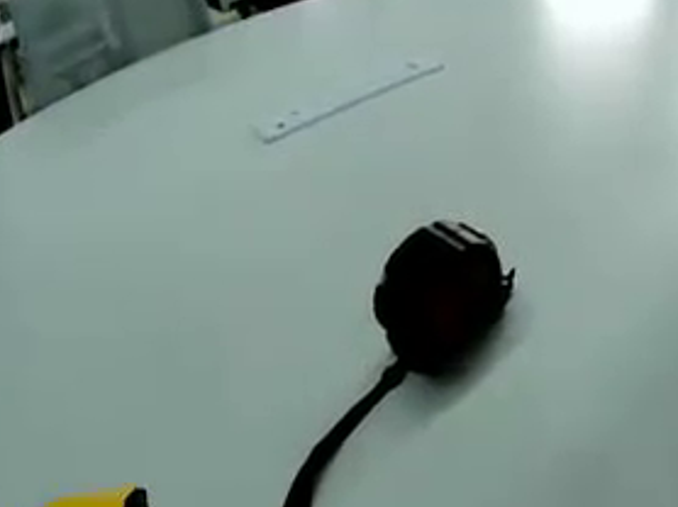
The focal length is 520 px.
pixel (654, 1)–the tape measure seen at (437, 296) distance	109.1 cm.
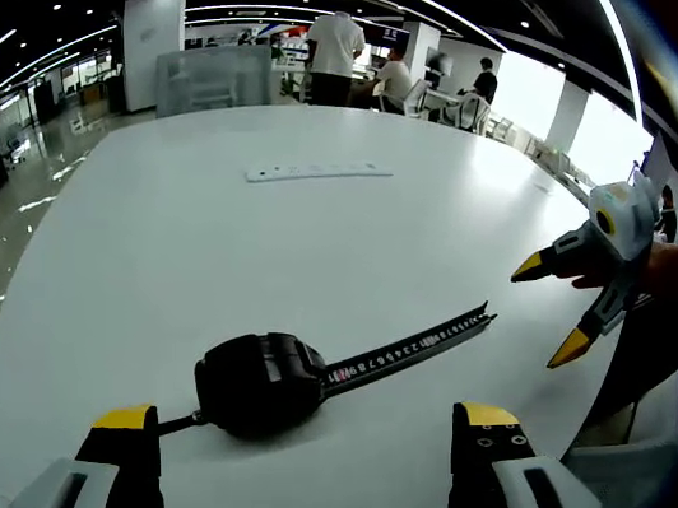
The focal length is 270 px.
pixel (337, 134)–the black tape measure seen at (263, 381) distance	67.3 cm.
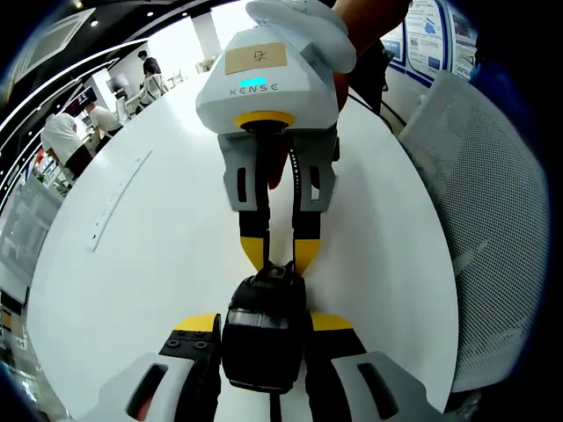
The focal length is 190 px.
pixel (212, 180)–pixel (136, 281) distance	18.1 cm.
